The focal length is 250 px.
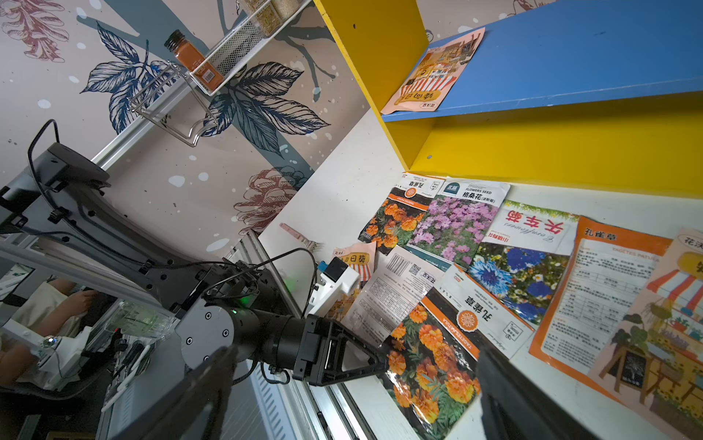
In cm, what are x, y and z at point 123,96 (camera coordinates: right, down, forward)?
(-50.8, -24.9, 54.6)

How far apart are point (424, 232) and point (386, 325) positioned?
0.157 metres

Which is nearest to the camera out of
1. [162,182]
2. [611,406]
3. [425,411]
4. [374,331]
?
[611,406]

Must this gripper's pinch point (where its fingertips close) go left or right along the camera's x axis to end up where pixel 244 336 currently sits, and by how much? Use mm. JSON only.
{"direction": "left", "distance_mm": 117}

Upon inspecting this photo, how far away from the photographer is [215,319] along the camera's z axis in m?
0.257

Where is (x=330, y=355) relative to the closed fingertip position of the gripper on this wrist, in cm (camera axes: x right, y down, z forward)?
(-2.7, 9.8, 19.0)

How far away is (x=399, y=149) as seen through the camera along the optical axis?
49.4 centimetres

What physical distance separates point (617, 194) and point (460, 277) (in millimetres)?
214

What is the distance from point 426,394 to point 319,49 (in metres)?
0.814

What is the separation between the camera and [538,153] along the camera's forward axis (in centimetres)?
38.8

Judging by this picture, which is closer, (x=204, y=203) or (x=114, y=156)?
(x=114, y=156)

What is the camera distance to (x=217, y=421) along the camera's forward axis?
0.286ft

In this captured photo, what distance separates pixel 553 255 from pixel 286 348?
34.8 centimetres

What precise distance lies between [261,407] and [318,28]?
86.0cm

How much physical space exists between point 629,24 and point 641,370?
32.3 centimetres

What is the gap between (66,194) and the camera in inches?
10.40

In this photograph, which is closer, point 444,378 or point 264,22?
point 444,378

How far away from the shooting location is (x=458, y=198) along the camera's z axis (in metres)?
0.423

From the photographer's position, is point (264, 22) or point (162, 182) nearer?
point (264, 22)

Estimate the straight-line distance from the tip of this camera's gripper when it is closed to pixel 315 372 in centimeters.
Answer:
21.5

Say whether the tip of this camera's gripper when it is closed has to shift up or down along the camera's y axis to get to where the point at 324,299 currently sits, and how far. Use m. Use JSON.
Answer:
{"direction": "down", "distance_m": 0.054}

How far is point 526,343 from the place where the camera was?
278mm

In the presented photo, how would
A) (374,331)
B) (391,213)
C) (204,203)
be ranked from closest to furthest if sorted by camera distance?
(374,331) < (391,213) < (204,203)

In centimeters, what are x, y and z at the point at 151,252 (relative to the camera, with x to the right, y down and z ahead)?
(-24.6, 4.0, 30.0)

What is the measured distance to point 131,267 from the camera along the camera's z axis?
29.1cm

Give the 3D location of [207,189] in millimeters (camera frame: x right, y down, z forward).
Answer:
(-407, -74, 693)

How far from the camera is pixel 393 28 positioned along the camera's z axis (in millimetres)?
426
